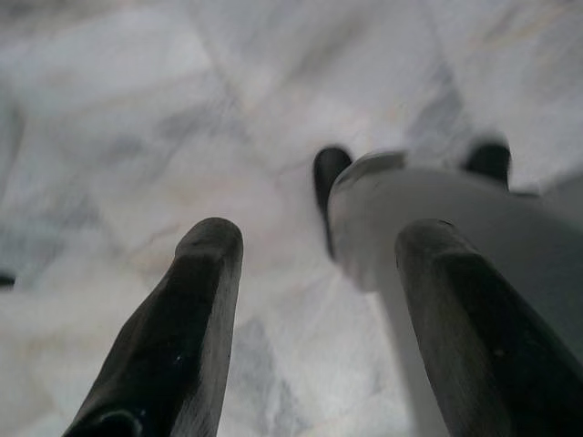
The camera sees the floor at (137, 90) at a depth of 577mm.
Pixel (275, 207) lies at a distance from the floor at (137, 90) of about 281mm.
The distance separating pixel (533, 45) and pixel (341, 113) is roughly 308mm.
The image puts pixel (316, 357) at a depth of 657mm.
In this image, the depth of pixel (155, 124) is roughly 587mm.
